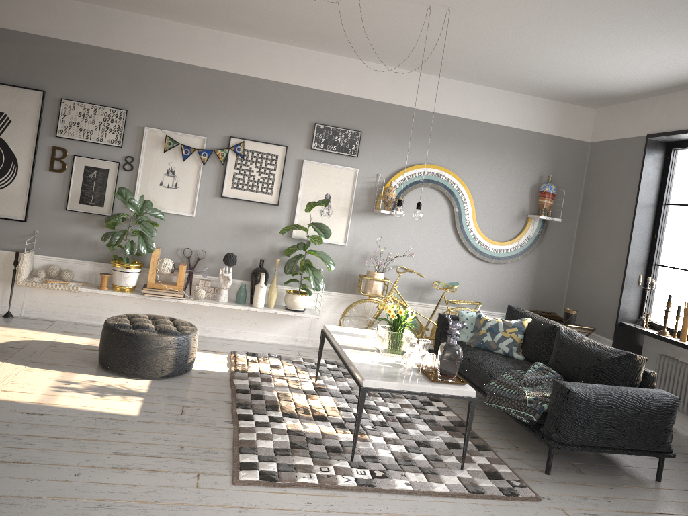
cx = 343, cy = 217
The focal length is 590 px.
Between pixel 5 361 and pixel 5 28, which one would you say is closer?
pixel 5 361

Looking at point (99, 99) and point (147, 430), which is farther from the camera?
point (99, 99)

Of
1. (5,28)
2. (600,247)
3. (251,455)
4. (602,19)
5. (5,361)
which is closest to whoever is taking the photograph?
(251,455)

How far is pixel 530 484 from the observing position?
3601 mm

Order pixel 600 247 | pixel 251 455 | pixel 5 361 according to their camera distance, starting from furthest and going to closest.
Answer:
1. pixel 600 247
2. pixel 5 361
3. pixel 251 455

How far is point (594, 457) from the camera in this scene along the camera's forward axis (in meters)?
4.22

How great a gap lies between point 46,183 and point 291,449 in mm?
3655

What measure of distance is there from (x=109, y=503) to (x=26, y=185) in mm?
3769

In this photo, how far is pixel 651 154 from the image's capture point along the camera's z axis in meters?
5.72

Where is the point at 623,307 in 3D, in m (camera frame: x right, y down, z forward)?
(2.70, 0.87, 5.74)

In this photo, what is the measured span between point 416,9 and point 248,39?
7.02ft

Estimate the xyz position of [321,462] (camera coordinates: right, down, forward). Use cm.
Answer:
(-13, 139, 338)

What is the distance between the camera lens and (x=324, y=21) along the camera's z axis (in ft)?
16.4

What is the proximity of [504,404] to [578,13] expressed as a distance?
2.72 m

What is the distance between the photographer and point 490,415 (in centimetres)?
481

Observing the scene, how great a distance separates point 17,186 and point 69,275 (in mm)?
954

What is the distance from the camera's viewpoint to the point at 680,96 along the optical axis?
5414 millimetres

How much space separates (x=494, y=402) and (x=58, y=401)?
295 cm

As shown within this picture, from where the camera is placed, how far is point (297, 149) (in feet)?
19.8

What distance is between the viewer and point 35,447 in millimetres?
3093

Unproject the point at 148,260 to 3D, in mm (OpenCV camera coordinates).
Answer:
(-1904, 419, 5798)

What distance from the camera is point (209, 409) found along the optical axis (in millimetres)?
3997

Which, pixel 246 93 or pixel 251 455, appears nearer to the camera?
pixel 251 455
